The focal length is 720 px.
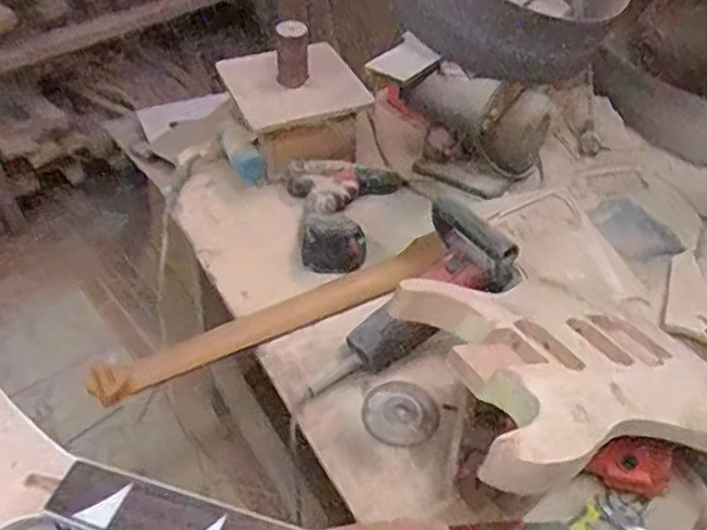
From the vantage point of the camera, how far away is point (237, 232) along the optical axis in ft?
3.53

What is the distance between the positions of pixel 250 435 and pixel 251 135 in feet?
2.47

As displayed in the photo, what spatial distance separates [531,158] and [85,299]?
1320 millimetres

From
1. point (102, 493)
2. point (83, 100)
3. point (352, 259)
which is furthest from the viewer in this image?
point (83, 100)

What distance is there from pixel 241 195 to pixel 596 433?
0.70m

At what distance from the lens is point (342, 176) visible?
1.09 metres

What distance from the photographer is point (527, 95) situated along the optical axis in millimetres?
1070

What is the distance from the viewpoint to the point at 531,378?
0.64 m

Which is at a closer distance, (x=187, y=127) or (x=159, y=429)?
(x=159, y=429)

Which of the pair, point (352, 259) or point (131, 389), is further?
point (352, 259)

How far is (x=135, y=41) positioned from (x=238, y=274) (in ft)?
4.22

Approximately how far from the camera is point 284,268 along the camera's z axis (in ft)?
3.30

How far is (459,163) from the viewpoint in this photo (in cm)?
114.9

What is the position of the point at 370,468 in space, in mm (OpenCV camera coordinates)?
(19, 228, 799)

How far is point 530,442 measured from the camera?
0.55m

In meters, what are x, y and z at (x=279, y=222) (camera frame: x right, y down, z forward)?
(-0.110, -0.064, 1.067)

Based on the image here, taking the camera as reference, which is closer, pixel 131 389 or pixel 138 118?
pixel 131 389

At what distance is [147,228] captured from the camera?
206.6 centimetres

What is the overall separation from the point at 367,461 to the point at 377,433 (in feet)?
0.11

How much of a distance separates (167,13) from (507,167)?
125.4cm

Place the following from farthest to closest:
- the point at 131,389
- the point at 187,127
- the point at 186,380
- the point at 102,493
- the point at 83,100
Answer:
the point at 83,100 > the point at 187,127 > the point at 186,380 > the point at 131,389 > the point at 102,493

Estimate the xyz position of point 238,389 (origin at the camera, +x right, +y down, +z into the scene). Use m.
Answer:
(-0.257, 0.278, 1.596)

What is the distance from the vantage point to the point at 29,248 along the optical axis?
2.01 metres
